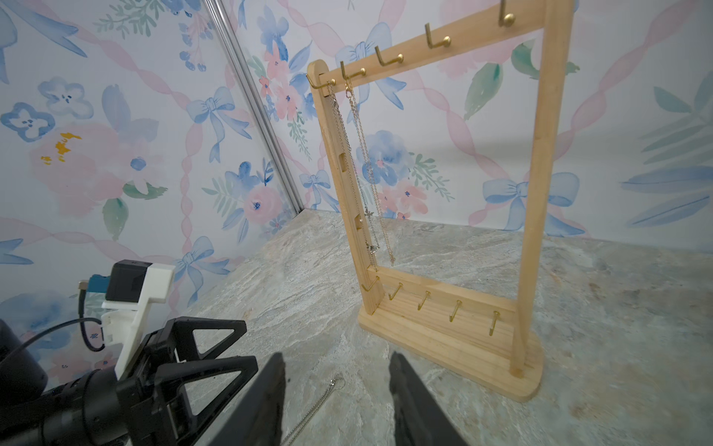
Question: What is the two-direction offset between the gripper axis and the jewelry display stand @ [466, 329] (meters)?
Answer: right by 0.179 m, down by 0.200 m

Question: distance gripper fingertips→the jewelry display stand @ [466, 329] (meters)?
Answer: 0.334 m

